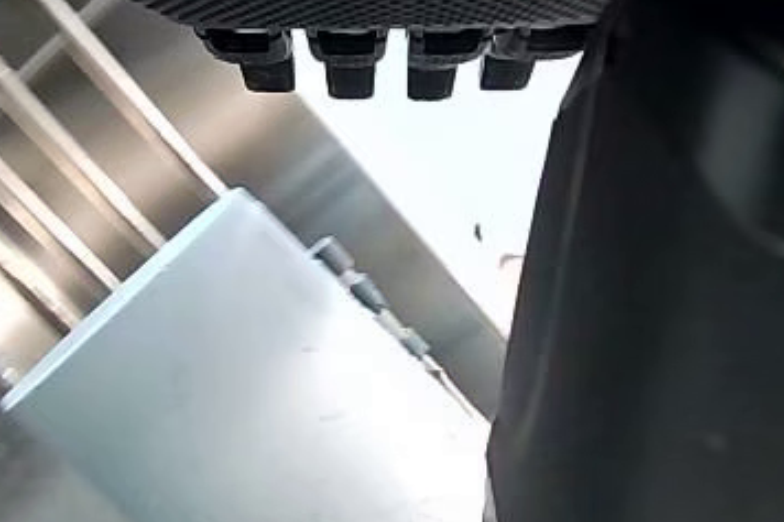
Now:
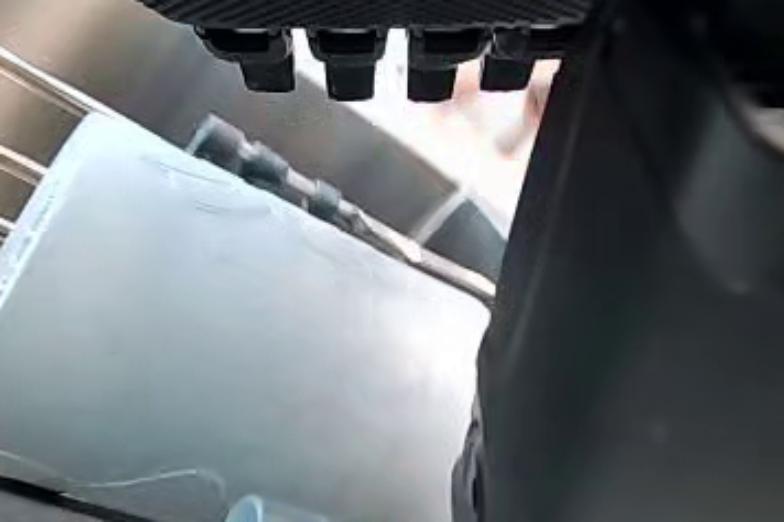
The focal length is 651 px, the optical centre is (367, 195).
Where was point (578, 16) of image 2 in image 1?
on the gripper
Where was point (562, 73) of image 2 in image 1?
on the gripper
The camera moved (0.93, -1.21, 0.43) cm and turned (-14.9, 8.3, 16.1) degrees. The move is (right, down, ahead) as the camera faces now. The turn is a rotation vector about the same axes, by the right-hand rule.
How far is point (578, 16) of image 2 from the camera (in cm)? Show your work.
Same point in image 1: it moves with the camera, so can't triangulate
Depth: about 6.8 cm
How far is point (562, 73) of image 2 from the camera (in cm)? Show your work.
Same point in image 1: it moves with the camera, so can't triangulate
Depth: about 6.3 cm
